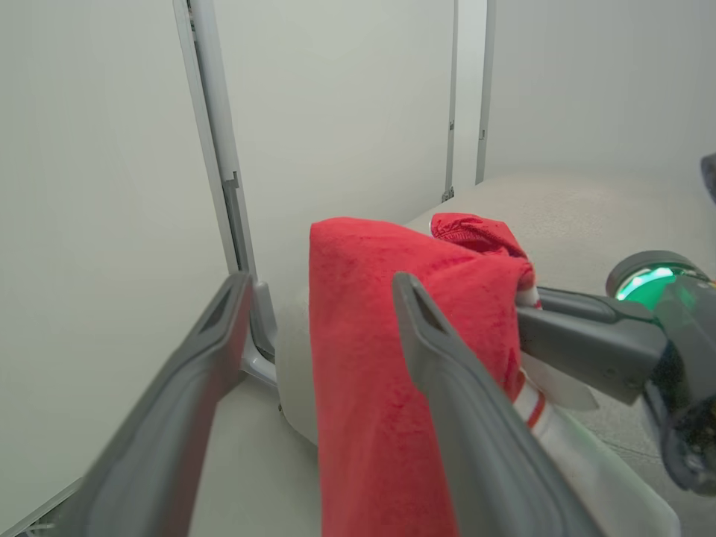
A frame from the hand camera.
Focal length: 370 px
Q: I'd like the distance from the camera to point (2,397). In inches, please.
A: 18.8 inches.
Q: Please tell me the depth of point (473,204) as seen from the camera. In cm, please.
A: 85.2 centimetres.
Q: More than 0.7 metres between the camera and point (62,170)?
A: No.
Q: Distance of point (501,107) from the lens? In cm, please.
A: 123.4 centimetres.
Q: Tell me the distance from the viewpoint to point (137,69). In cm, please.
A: 52.5 centimetres.
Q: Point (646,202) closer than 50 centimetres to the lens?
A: No.
